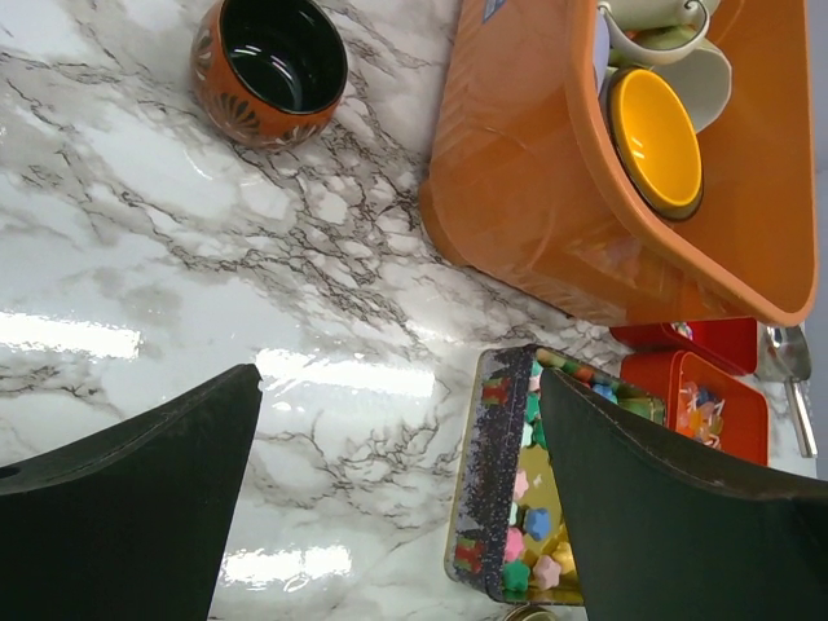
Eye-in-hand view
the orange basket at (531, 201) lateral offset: 7 centimeters to the right
